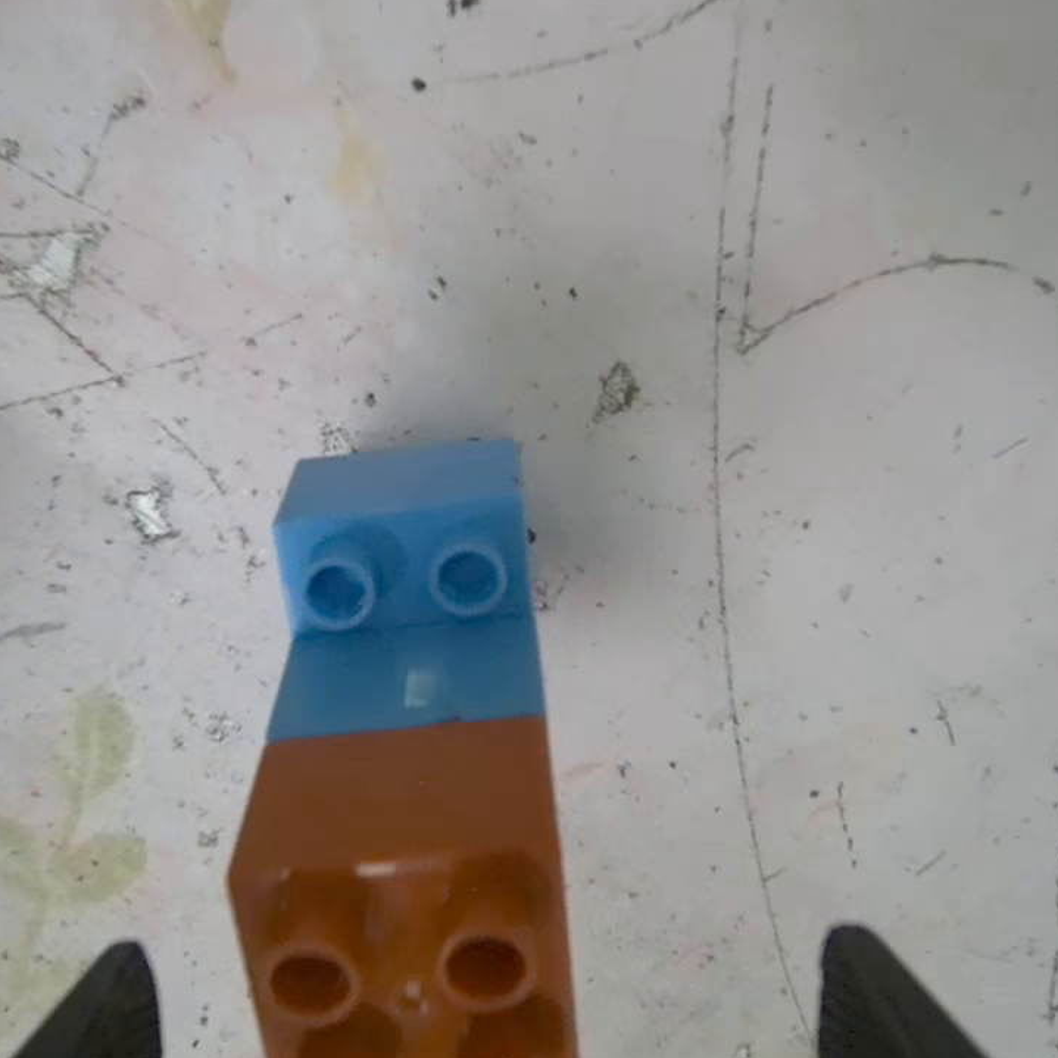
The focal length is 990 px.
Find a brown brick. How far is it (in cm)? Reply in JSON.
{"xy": [398, 823], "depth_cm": 9.6}
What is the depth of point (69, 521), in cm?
18.5
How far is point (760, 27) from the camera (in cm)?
15.9
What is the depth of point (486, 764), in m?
0.103
